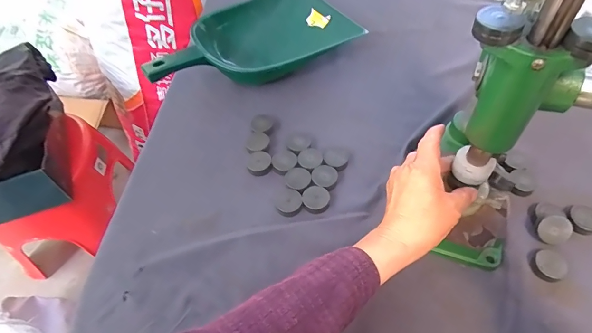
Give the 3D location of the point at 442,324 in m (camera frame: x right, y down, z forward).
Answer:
(0.150, 0.163, 0.361)

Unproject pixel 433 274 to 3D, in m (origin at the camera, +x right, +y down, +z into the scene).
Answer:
(0.151, 0.120, 0.390)

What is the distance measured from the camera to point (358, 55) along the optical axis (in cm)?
62.2

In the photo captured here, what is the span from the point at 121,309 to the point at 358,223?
0.278 meters

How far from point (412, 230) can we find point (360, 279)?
67 millimetres

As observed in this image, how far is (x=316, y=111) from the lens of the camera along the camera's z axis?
559 millimetres

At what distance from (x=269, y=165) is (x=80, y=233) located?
0.640 meters

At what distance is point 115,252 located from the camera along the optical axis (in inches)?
16.55

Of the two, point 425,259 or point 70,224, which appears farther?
point 70,224

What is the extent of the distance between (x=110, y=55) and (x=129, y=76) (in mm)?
61

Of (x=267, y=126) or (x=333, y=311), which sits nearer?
(x=333, y=311)

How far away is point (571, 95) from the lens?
0.288 m

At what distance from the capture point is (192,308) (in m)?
0.382

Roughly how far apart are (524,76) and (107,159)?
88.0cm

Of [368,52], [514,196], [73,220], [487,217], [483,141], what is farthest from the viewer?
[73,220]

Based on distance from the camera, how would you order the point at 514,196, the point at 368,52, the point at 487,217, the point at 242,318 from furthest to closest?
the point at 368,52 > the point at 514,196 > the point at 487,217 > the point at 242,318

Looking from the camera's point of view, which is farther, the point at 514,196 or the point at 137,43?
the point at 137,43

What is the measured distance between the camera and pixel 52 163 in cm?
85.6

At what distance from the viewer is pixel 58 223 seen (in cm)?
82.4

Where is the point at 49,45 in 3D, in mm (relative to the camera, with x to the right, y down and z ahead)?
(-702, -341, 1077)

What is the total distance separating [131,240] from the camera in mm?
427

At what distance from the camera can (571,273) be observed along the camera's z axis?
15.02 inches

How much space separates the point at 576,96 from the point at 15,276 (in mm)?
1231
